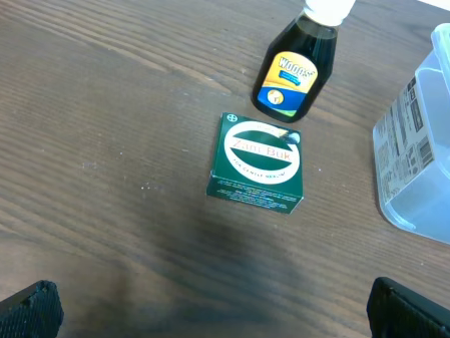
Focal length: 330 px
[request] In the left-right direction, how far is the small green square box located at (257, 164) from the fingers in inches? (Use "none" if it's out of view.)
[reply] right: 1.4 in
